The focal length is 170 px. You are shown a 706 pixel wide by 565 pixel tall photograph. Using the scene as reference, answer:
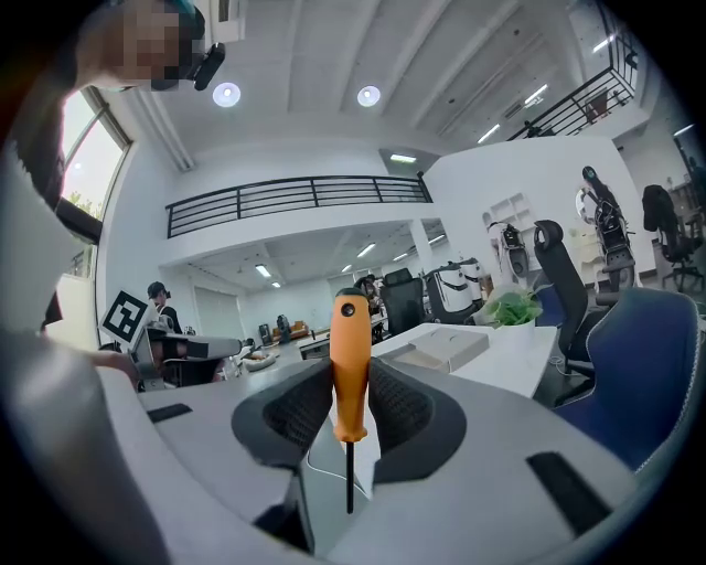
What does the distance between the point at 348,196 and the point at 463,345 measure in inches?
141.56

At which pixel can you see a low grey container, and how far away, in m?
(448, 349), 0.479 m

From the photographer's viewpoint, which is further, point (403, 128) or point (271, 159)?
point (403, 128)

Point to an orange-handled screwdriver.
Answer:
[350,364]

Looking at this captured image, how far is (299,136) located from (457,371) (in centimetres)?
477.7

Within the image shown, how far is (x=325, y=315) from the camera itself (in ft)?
23.827

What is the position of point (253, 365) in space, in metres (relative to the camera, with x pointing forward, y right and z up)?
(3.831, -2.748, -2.354)

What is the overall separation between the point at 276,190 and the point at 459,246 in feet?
13.747

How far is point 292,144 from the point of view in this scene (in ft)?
10.464

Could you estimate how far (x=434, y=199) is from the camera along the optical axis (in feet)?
12.814

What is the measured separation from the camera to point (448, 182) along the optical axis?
3.335 meters

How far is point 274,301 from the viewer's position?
6645 millimetres

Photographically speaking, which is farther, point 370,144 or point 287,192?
point 370,144

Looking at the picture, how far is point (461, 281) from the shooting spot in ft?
8.806

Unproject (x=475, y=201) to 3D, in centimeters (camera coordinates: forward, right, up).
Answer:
(281.0, 252.7, 162.1)

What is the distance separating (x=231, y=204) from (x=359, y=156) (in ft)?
11.045

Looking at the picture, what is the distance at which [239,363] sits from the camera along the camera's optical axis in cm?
407.8

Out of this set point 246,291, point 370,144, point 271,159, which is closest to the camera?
point 271,159

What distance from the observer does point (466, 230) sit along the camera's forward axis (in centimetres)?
322.3
